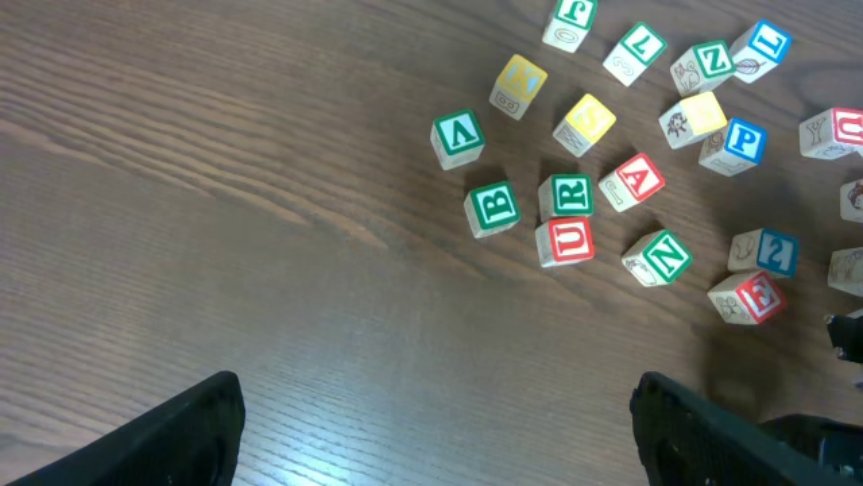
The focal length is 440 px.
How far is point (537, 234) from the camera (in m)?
0.330
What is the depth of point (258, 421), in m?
0.298
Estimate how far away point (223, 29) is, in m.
0.348
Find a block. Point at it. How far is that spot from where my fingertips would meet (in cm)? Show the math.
Where the fingertips would meet: pixel (430, 398), depth ≈ 9.5 cm
Block: pixel (642, 45), depth ≈ 34.1 cm
Forward = object depth − fingertip depth = 34.1 − 9.5 = 24.6 cm
Right of the fingertips ≈ 16.4 cm
Down from the fingertips ≈ -18.9 cm
Straight-line distance = √(forward² + right² + down²) = √(24.6² + 16.4² + (-18.9)²) = 35.1 cm
